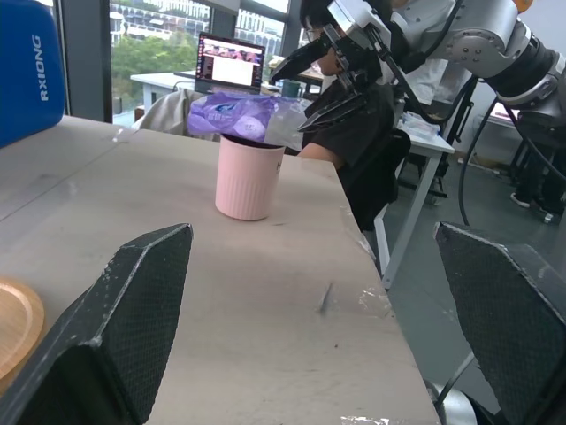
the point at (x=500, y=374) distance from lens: 7.1 cm
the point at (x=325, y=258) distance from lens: 37.3 cm
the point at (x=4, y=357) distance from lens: 19.2 cm
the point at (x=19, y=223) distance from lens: 32.7 cm
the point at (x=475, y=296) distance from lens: 7.9 cm
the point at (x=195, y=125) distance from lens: 44.7 cm
